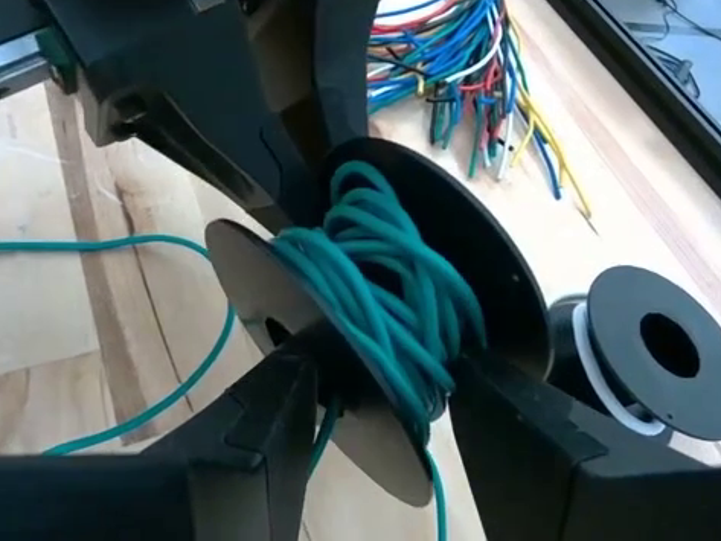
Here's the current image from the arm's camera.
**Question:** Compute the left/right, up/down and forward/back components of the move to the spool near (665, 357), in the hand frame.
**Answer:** Right by 11.2 centimeters, down by 4.0 centimeters and forward by 6.4 centimeters.

